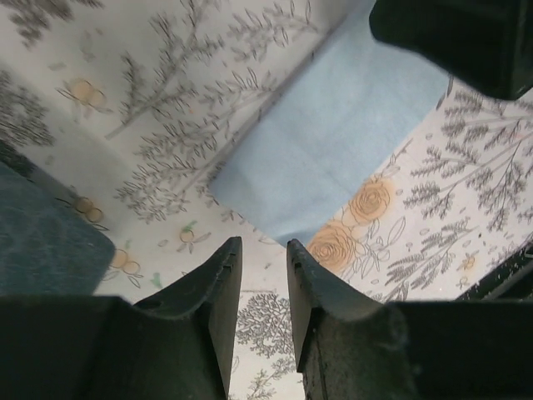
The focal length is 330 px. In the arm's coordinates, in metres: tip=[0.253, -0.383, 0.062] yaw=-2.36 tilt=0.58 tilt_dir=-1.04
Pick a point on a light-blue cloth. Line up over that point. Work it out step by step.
Light-blue cloth: pixel (363, 93)
Where the gripper would land: (251, 210)
Error right in the picture: about 0.063 m
Error up in the picture: about 0.068 m
Picture right, in the arm's axes = (cos(yaw), sin(yaw)) = (cos(-2.36), sin(-2.36)) = (-0.710, -0.704)
Picture up, in the arm's axes = (-sin(yaw), cos(yaw)) = (0.704, -0.710)
Move = error right * picture right + error up * picture up = 0.063 * (-0.710, -0.704) + 0.068 * (0.704, -0.710) = (0.003, -0.093) m
Target = tip + move = (0.253, -0.383) + (0.003, -0.093) = (0.256, -0.476) m
Length of the move = sqrt(0.003^2 + (-0.093)^2) = 0.093 m
Lined up to begin with (within 0.02 m)? 0.093 >= 0.02, so no
